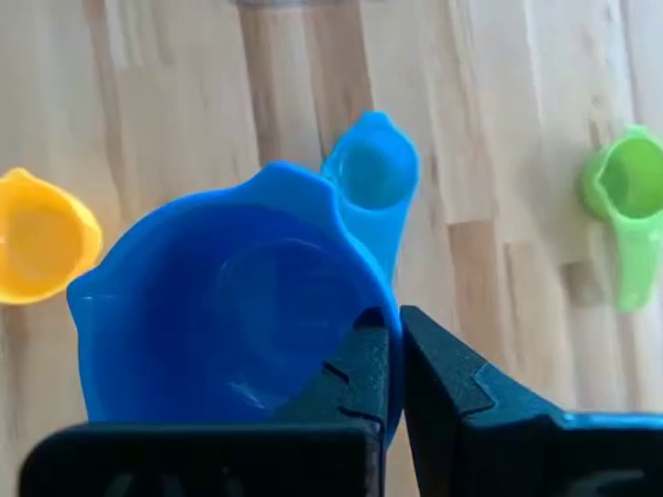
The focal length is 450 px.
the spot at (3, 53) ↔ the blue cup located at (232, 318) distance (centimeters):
29
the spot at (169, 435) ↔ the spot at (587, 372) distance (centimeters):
40
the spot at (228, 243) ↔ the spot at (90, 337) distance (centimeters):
4
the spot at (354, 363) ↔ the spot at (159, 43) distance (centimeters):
31
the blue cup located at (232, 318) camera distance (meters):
0.14
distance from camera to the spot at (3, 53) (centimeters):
30
